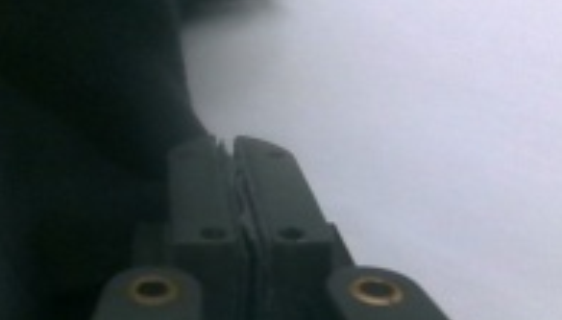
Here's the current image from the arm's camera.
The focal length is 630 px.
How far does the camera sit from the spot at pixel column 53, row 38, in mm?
Around 109mm.
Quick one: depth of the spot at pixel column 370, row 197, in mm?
Its depth is about 191mm.
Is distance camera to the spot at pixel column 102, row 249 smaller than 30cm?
yes
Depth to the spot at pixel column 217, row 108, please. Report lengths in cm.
About 20.1cm.
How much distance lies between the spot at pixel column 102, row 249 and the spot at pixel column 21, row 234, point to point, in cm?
Estimated: 1.7cm.
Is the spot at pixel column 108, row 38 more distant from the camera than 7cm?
yes
